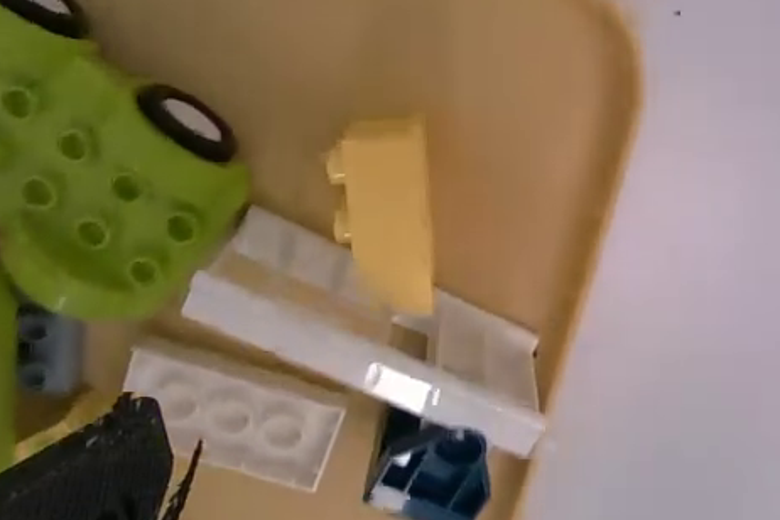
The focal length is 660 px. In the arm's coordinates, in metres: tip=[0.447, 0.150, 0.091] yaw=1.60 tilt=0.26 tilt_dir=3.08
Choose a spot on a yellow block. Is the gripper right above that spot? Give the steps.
Yellow block: pixel (385, 210)
Going straight down, the gripper lands at: (473, 237)
Gap right in the picture ≈ -0.023 m
Gap up in the picture ≈ 0.016 m
Picture right, in the arm's axes = (cos(yaw), sin(yaw)) = (cos(1.60), sin(1.60)) = (-0.029, 1.000)
Picture up, in the arm's axes = (-sin(yaw), cos(yaw)) = (-1.000, -0.029)
Move = gap right × picture right + gap up × picture up = -0.023 × (-0.029, 1.000) + 0.016 × (-1.000, -0.029) = (-0.015, -0.023) m
New position = tip + move = (0.447, 0.150) + (-0.015, -0.023) = (0.432, 0.127) m
Length of the move = √((-0.015)² + (-0.023)²) = 0.027 m
Lined up (within 0.02 m)? 0.027 ≥ 0.02, so no
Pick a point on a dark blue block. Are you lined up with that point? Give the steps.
Dark blue block: pixel (431, 475)
Going straight down, the gripper lands at: (473, 237)
Gap right in the picture ≈ -0.013 m
Gap up in the picture ≈ -0.063 m
Picture right, in the arm's axes = (cos(yaw), sin(yaw)) = (cos(1.60), sin(1.60)) = (-0.029, 1.000)
Picture up, in the arm's axes = (-sin(yaw), cos(yaw)) = (-1.000, -0.029)
Move = gap right × picture right + gap up × picture up = -0.013 × (-0.029, 1.000) + (-0.063) × (-1.000, -0.029) = (0.063, -0.011) m
New position = tip + move = (0.447, 0.150) + (0.063, -0.011) = (0.510, 0.139) m
Length of the move = √(0.063² + (-0.011)²) = 0.064 m
Lined up (within 0.02 m)? 0.064 ≥ 0.02, so no
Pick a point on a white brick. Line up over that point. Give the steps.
White brick: pixel (235, 414)
Going straight down, the gripper lands at: (473, 237)
Gap right in the picture ≈ -0.075 m
Gap up in the picture ≈ -0.054 m
Picture right, in the arm's axes = (cos(yaw), sin(yaw)) = (cos(1.60), sin(1.60)) = (-0.029, 1.000)
Picture up, in the arm's axes = (-sin(yaw), cos(yaw)) = (-1.000, -0.029)
Move = gap right × picture right + gap up × picture up = -0.075 × (-0.029, 1.000) + (-0.054) × (-1.000, -0.029) = (0.056, -0.073) m
New position = tip + move = (0.447, 0.150) + (0.056, -0.073) = (0.503, 0.077) m
Length of the move = √(0.056² + (-0.073)²) = 0.092 m
Lined up already (within 0.02 m)? 0.092 ≥ 0.02, so no
